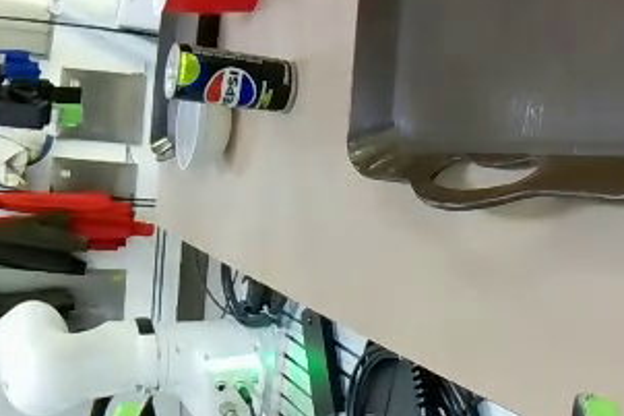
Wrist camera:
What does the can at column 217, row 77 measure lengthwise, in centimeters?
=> roughly 12.2 cm
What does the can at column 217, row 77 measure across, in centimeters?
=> roughly 4.9 cm
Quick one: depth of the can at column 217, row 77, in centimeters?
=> roughly 65.6 cm
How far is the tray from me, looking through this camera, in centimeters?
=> roughly 38.5 cm
